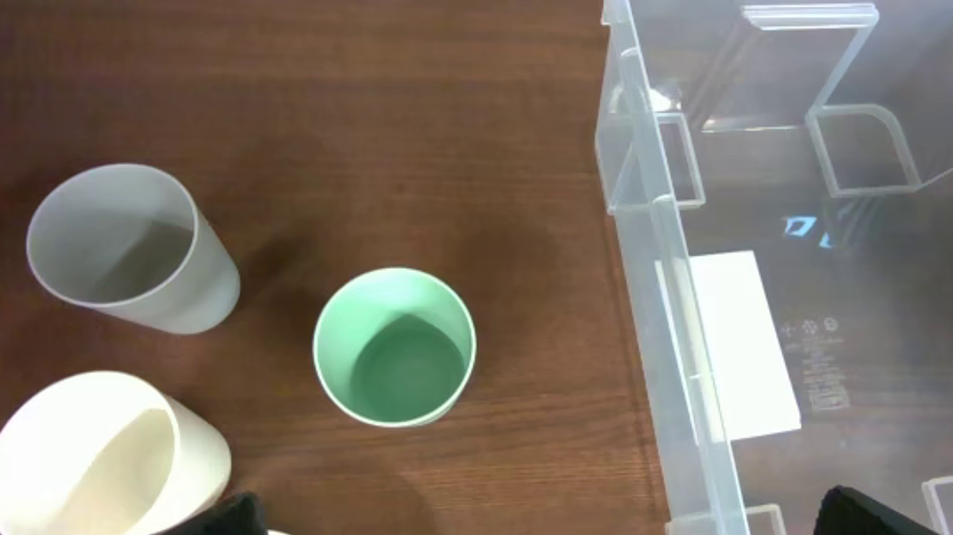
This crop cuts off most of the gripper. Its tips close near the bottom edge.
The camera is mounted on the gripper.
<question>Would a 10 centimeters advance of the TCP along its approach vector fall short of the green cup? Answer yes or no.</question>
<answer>Yes.</answer>
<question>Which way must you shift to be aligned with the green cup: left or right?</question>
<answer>Left.</answer>
